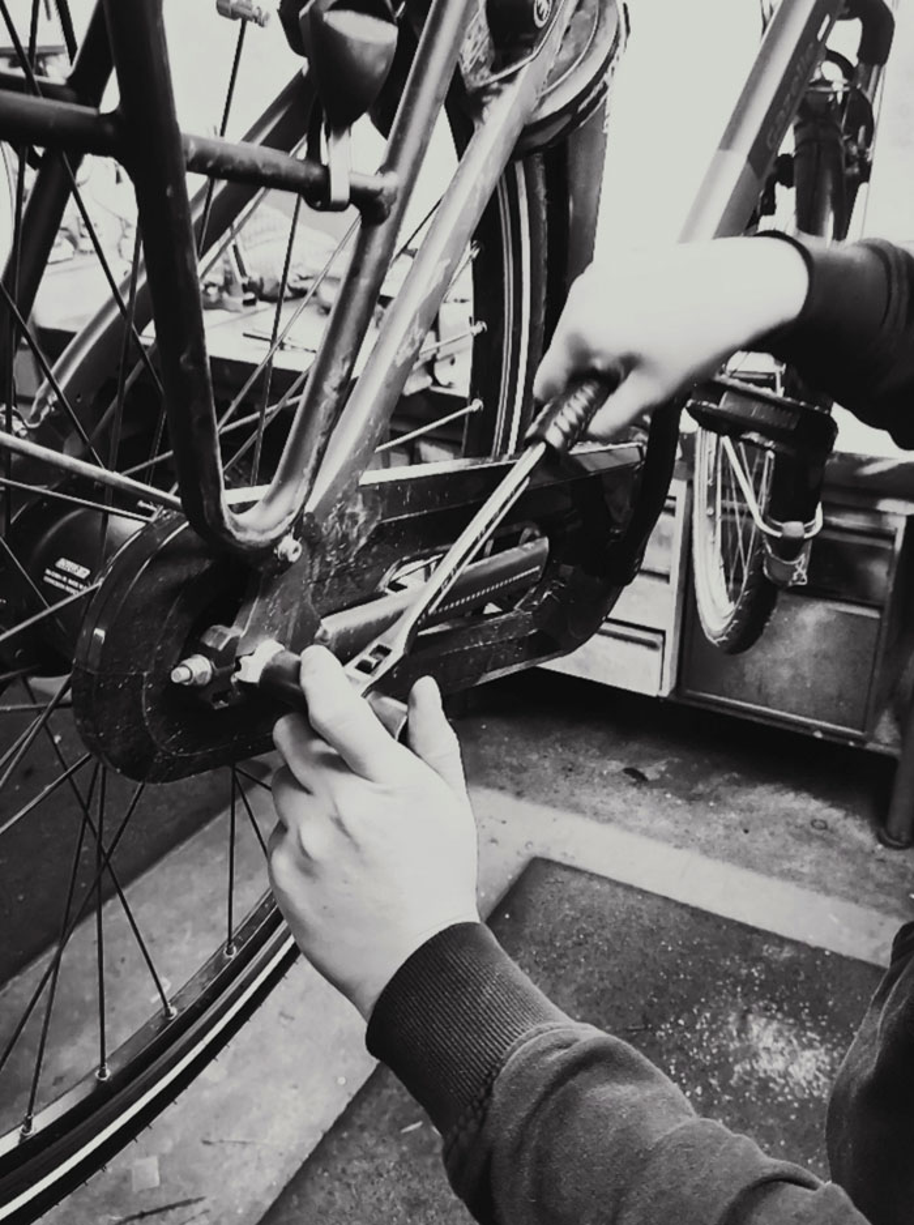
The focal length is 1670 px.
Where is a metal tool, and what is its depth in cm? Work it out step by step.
Location: (447, 570)
Edge pixels: (295, 708), (622, 371)
Size in pixels = √((622 - 295)² + (708 - 371)²) = 470 px
True size ≈ 27.5 cm
Distance from the camera = focal length · true size / size in pixels = 1670 · 27.5 / 470 = 97.7 cm
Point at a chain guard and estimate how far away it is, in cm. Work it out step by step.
Location: (324, 585)
Edge pixels: (73, 687), (630, 515)
Size in pixels = √((630 - 73)² + (687 - 515)²) = 583 px
True size ≈ 35.6 cm
Distance from the camera = focal length · true size / size in pixels = 1670 · 35.6 / 583 = 102.0 cm
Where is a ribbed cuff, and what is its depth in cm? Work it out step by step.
Location: (455, 1020)
Edge pixels: (415, 1096), (496, 942)
Size in pixels = √((496 - 415)² + (1096 - 942)²) = 174 px
True size ≈ 8.6 cm
Distance from the camera = focal length · true size / size in pixels = 1670 · 8.6 / 174 = 82.5 cm
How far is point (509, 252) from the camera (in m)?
1.296
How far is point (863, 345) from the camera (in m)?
1.062
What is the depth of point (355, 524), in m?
1.020
